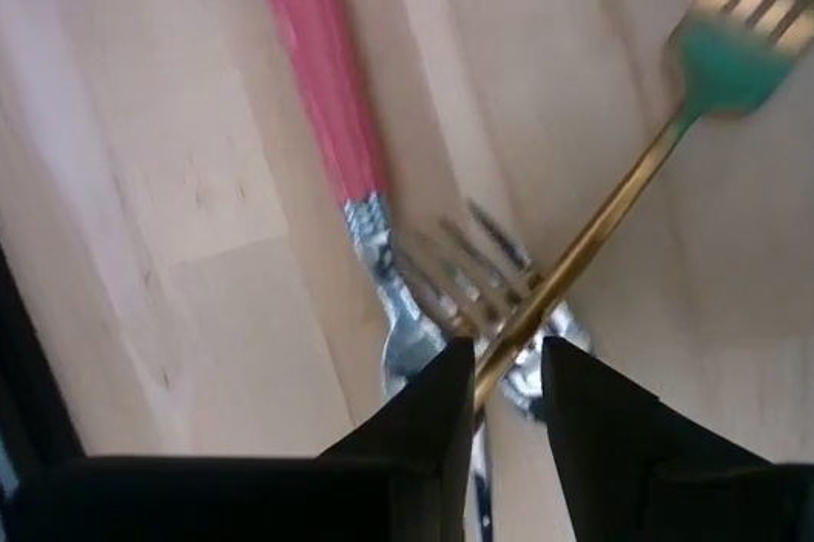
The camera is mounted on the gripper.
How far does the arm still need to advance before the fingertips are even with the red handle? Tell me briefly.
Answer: 32 mm ahead.
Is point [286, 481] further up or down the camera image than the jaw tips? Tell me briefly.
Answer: In the camera image, point [286, 481] appears further down.
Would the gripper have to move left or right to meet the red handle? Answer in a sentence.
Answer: That's left.
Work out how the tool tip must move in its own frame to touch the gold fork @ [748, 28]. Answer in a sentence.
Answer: You'd move 50 mm to the right, 68 mm up and 18 mm forward.
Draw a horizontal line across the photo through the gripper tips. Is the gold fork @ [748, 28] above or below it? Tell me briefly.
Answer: In the photo, the gold fork @ [748, 28] is above the gripper tips.
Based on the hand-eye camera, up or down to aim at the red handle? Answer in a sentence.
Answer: It has to go up to point at the red handle.
